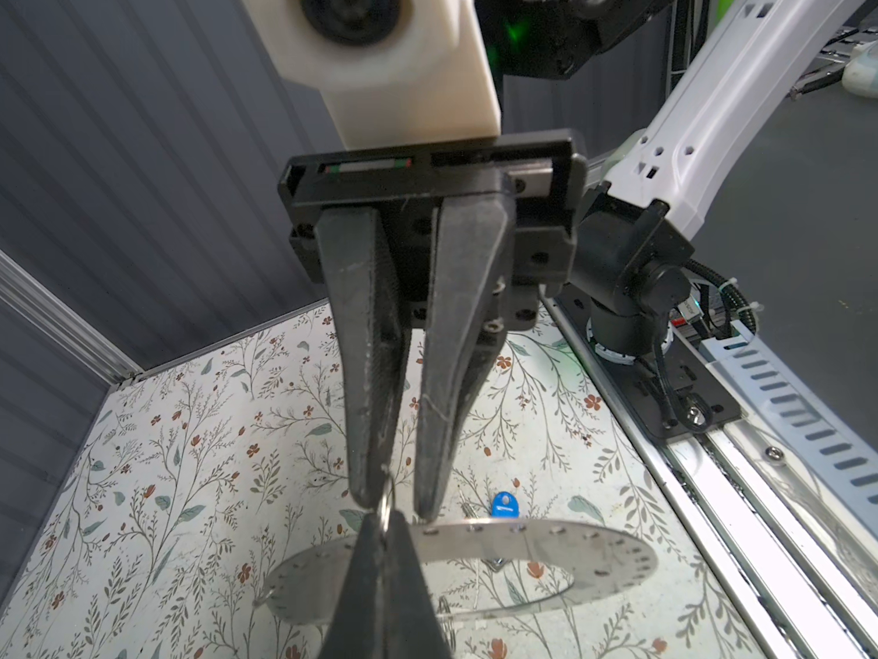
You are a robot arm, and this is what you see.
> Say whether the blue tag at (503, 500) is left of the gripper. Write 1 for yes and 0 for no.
0
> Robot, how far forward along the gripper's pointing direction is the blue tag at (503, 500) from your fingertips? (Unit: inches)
6.4
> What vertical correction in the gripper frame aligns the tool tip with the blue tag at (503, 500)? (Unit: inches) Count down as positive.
7.5
